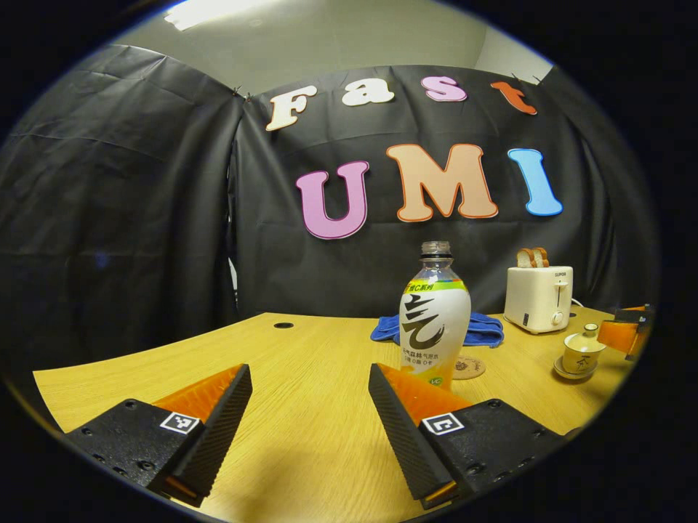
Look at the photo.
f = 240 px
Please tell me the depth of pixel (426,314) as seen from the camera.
approx. 19.8 cm
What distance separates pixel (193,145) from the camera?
approx. 65.9 cm
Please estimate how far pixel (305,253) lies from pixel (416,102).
approx. 84.8 cm
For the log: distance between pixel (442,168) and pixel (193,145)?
approx. 94.5 cm
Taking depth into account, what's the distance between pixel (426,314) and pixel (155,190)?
approx. 85.3 cm
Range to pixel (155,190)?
approx. 54.0 cm
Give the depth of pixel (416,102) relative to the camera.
approx. 70.2 cm
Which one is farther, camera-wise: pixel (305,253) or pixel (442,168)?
pixel (305,253)
